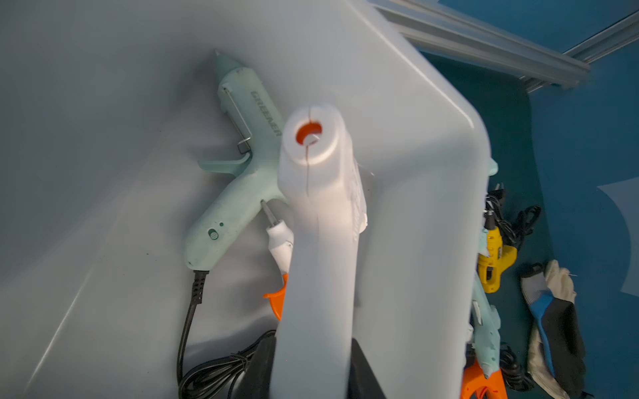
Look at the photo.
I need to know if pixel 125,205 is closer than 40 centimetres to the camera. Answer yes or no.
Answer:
Yes
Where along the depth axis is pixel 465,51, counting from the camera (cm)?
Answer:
Around 33.7 centimetres
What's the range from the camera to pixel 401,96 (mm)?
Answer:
Around 185 millimetres
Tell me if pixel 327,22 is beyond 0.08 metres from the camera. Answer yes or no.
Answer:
Yes
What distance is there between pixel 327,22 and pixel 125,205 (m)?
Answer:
Around 0.200 metres
